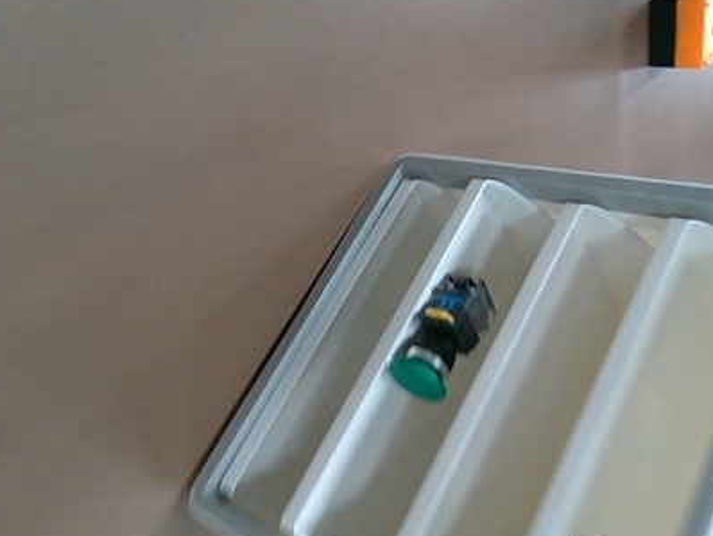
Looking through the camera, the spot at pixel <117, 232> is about 376 mm away.
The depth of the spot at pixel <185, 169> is 397 mm.
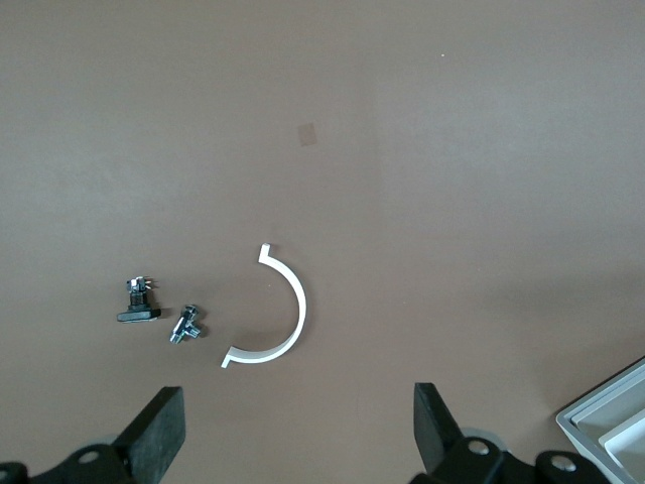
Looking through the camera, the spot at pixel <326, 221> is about 563 mm away.
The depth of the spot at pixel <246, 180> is 558 mm.
